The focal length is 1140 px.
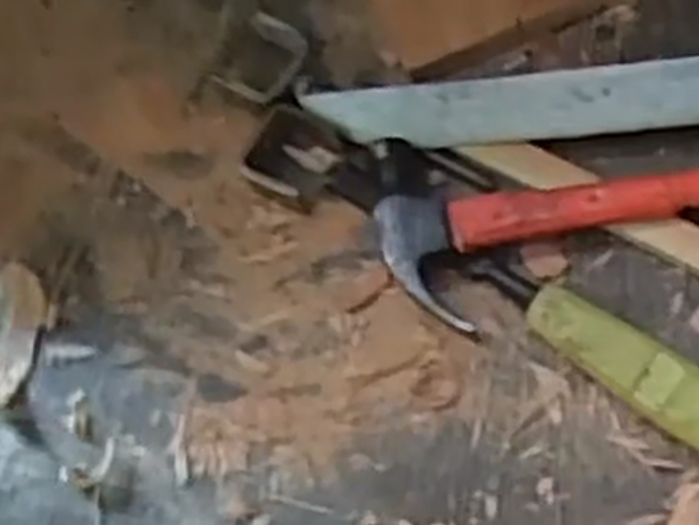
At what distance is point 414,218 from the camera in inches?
20.35

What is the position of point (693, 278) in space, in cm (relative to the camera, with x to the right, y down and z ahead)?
(15.5, 0.8, 50.3)

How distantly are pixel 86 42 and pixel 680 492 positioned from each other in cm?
36.7

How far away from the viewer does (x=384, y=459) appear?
51.3 cm

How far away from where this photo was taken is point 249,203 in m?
0.562

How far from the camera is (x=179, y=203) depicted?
1.875ft

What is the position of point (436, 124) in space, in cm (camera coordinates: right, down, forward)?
(4.1, -6.5, 53.7)

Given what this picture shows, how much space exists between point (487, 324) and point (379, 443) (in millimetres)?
71

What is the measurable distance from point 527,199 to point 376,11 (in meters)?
0.132

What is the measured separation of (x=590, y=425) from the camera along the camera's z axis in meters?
0.494

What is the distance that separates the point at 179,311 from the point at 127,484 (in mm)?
79

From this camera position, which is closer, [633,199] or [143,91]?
[633,199]

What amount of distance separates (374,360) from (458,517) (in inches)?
3.13

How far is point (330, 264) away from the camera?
0.546m

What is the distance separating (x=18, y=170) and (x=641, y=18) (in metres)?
0.311

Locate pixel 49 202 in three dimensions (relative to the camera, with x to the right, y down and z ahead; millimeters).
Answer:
(-138, -30, 583)

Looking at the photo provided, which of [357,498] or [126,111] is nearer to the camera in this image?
[357,498]

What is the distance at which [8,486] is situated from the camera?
54.7 cm

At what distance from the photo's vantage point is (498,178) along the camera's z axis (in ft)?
1.759

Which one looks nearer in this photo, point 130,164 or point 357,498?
point 357,498

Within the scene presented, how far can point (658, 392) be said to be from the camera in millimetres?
471
